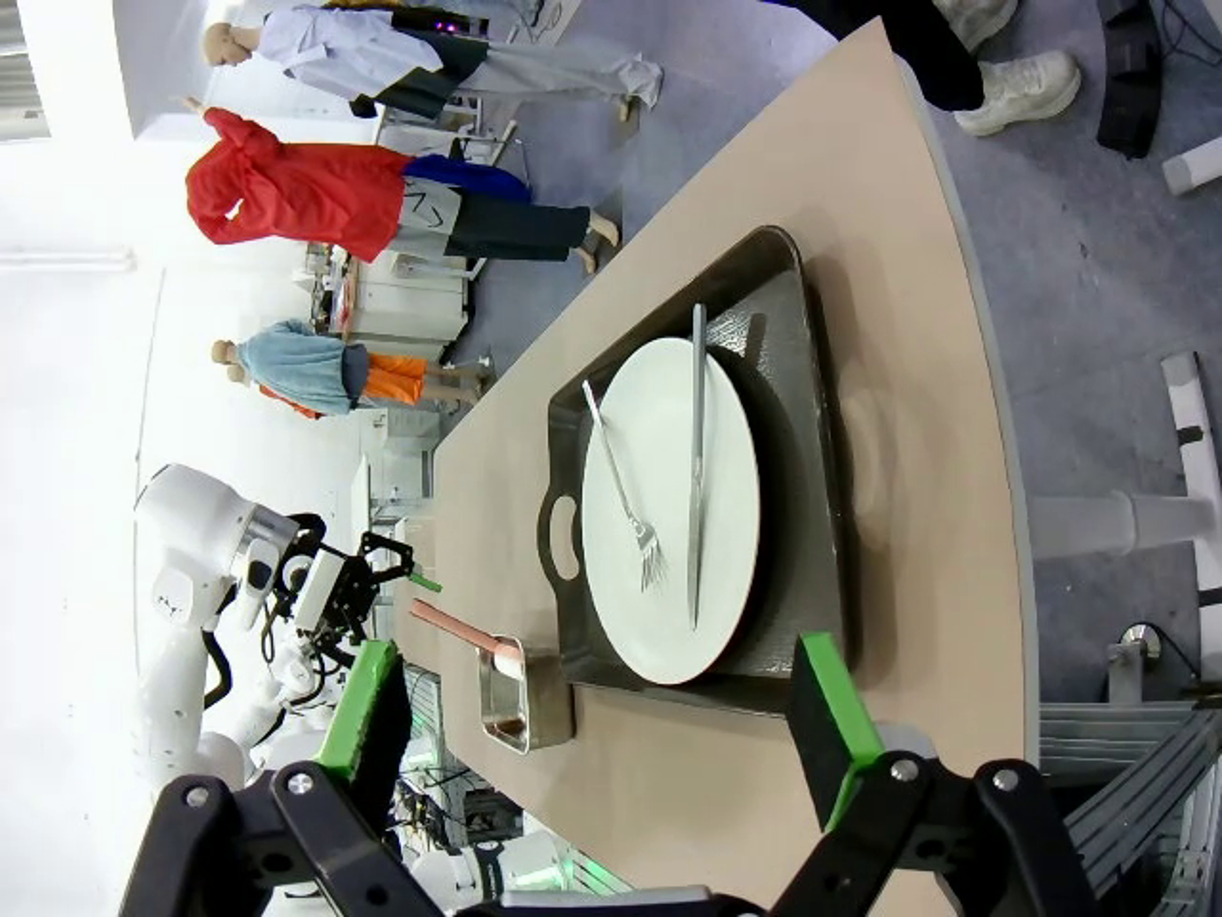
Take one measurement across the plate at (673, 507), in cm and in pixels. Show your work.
Real span ≈ 25.4 cm
Edge pixels: (661, 683), (679, 341)
Span in the image = √((679 − 661)² + (683 − 341)²) = 342 px
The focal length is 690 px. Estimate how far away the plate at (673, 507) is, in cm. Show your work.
Depth = focal length × real span / span in the image = 690 × 25.4 / 342 = 51.2 cm
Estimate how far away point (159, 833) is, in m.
0.072
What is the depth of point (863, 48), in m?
0.355
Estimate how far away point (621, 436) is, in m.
0.590
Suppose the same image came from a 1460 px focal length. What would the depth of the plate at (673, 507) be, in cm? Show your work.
Depth = focal length × real span / span in the image = 1460 × 25.4 / 342 = 108.4 cm
